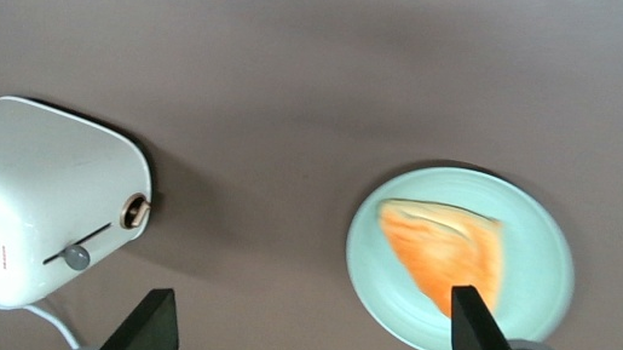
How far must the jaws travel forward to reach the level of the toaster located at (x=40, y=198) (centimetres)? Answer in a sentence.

I'd say 23.5 cm.

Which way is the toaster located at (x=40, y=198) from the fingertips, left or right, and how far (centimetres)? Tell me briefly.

For the toaster located at (x=40, y=198): 25.4 cm left.

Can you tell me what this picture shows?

A white toaster and a pale turquoise plate holding what looks like a slice of bread sit on a grey-brown surface, with two dark gripper fingers at the bottom edge.

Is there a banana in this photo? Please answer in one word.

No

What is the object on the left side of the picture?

A white toaster.

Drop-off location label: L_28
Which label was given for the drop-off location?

The drop-off location label is L_28.

